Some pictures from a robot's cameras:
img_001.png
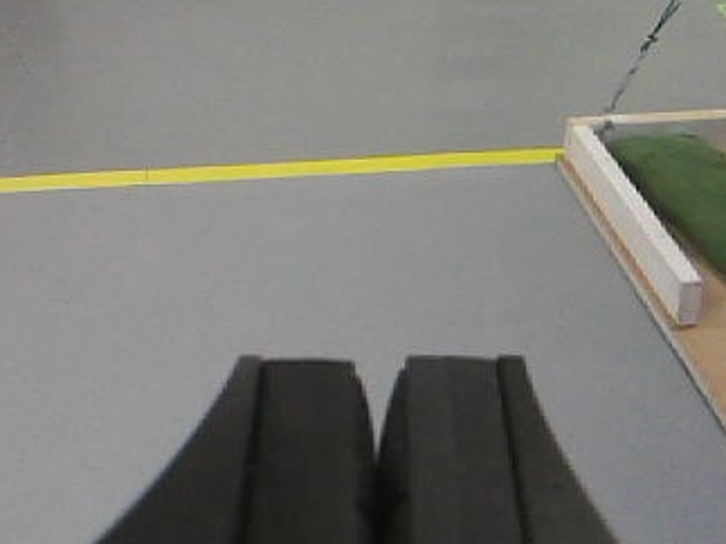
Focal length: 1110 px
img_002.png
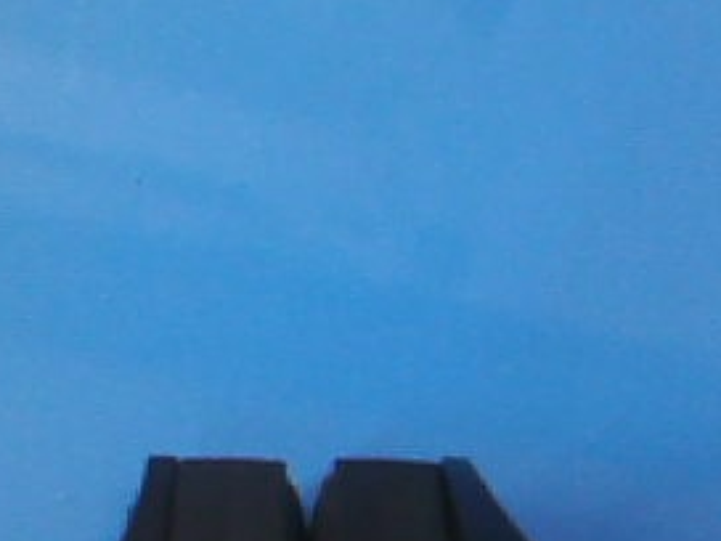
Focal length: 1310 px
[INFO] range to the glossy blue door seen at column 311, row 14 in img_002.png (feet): 0.6
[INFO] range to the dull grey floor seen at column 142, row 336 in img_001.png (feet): 5.2
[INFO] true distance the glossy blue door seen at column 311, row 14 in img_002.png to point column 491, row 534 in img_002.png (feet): 0.3
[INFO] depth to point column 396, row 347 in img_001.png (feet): 5.2
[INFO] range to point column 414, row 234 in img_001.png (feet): 6.0
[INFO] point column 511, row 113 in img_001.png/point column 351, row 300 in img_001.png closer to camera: point column 351, row 300 in img_001.png
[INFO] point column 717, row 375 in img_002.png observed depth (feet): 0.5
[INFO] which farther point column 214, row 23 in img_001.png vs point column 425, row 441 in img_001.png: point column 214, row 23 in img_001.png
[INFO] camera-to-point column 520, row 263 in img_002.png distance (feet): 0.5
